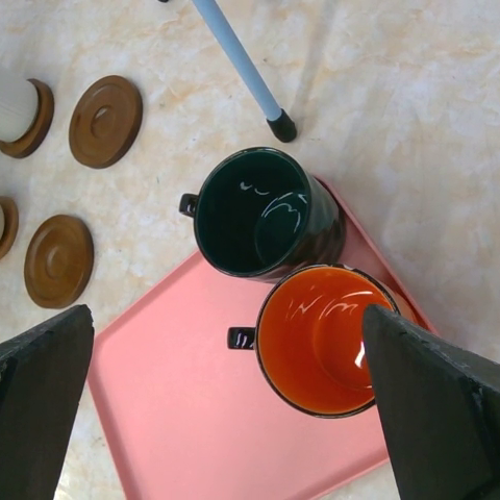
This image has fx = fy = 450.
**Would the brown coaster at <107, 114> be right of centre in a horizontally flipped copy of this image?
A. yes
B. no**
A

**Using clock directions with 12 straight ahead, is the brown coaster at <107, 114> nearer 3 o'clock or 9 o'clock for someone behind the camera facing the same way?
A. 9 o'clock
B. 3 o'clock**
A

